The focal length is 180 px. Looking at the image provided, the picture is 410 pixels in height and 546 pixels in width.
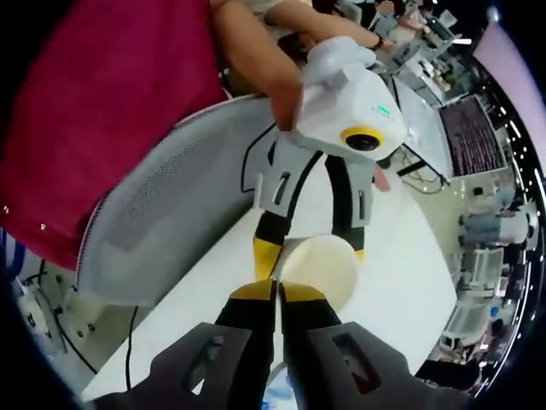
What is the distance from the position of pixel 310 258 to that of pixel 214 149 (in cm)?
19.6

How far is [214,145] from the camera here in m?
0.234

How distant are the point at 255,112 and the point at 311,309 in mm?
241

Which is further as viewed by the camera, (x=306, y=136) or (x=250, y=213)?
(x=250, y=213)

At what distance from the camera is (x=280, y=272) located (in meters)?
0.128

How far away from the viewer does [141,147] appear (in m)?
0.147

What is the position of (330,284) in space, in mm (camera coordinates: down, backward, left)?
(66, -129, -43)

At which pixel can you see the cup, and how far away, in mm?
(328, 270), 131 mm

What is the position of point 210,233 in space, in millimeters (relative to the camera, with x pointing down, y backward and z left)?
(64, -338, 131)

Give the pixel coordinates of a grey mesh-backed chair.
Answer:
[171,205]

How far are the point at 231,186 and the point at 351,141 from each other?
9.89 inches

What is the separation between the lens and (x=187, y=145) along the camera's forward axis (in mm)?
202

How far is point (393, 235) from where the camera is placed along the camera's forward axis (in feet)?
1.447

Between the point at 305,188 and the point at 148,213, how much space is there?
0.314 m

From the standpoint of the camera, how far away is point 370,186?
14.9cm

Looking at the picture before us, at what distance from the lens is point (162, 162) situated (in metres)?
0.190

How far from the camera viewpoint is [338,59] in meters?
0.074

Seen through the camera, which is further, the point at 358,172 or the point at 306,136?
the point at 358,172

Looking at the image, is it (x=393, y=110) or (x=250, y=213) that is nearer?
(x=393, y=110)
